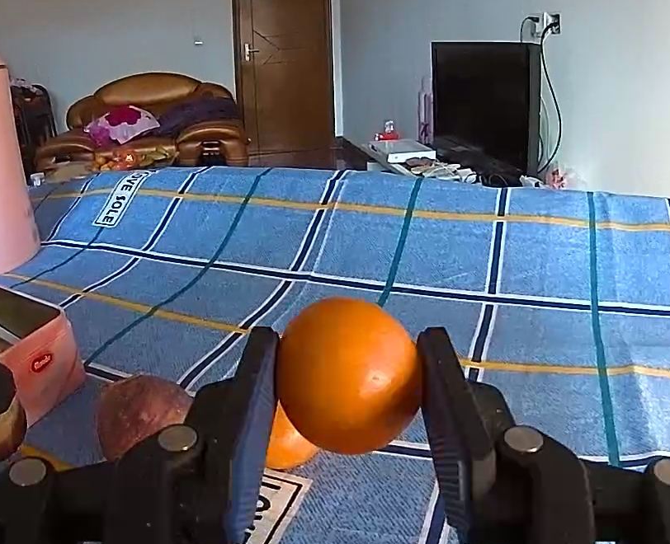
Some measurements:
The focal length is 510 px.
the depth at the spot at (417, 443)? 9.4 in
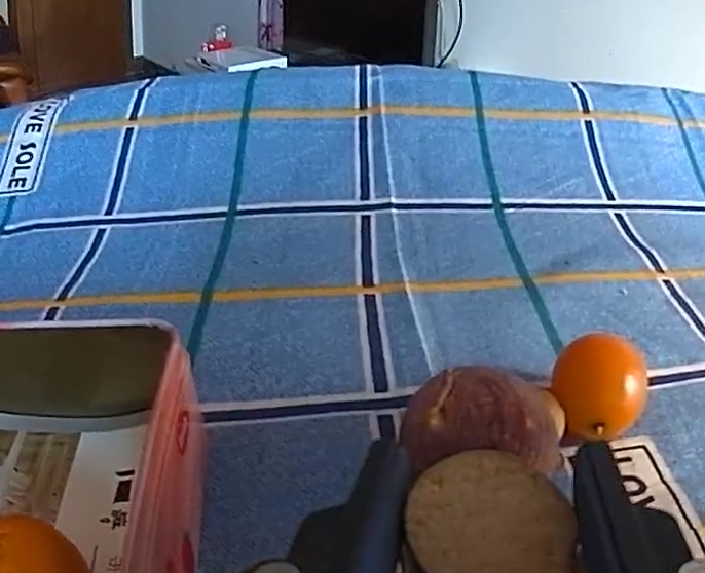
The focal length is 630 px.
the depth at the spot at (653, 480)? 7.5 in
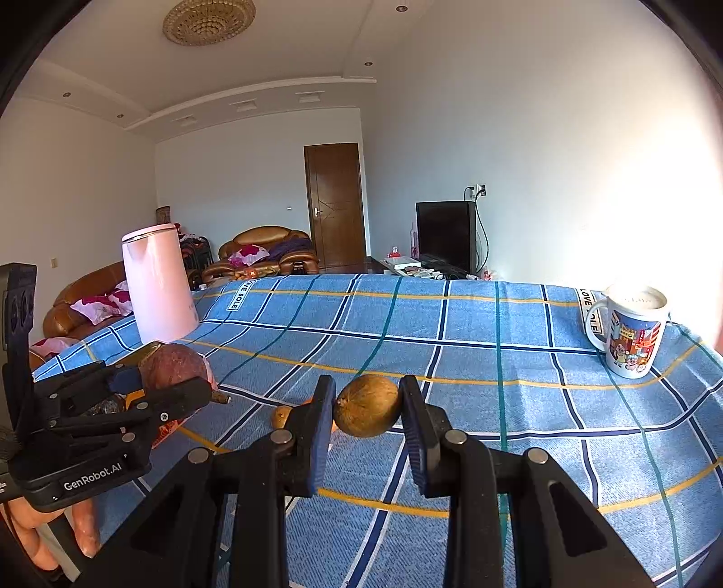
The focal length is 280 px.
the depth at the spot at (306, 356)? 14.0 in
